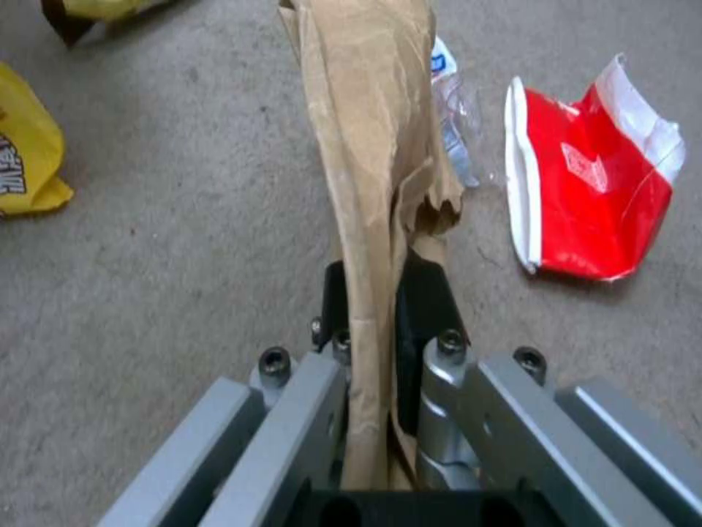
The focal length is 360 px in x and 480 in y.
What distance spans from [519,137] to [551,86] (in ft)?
0.44

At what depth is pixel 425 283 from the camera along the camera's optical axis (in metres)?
0.12

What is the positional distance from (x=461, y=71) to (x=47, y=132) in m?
0.31

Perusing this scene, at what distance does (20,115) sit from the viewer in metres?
0.18

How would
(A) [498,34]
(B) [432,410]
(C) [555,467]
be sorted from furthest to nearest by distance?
(A) [498,34], (B) [432,410], (C) [555,467]

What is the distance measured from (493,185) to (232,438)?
228 mm

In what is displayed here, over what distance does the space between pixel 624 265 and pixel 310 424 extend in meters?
0.21

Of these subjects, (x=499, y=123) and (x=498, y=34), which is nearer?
(x=499, y=123)

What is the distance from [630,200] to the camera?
0.680 feet

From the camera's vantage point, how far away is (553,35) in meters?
0.40

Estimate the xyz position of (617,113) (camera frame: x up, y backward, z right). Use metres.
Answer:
(0.073, -0.226, 0.172)

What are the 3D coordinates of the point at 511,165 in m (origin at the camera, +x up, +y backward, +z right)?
(0.053, -0.254, 0.115)

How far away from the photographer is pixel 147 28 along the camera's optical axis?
0.29 metres

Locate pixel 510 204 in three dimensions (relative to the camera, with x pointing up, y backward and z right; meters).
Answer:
(0.030, -0.235, 0.106)

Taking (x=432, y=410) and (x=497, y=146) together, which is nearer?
(x=432, y=410)

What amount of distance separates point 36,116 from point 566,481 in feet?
0.83

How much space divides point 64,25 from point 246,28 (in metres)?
0.13

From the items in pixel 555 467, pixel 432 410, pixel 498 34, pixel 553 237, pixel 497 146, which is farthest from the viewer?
pixel 498 34

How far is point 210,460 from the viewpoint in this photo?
0.07 metres

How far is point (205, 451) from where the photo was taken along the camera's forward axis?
0.07m

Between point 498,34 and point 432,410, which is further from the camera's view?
point 498,34

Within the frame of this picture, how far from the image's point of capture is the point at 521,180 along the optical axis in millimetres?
234

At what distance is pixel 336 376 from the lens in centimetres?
8.6
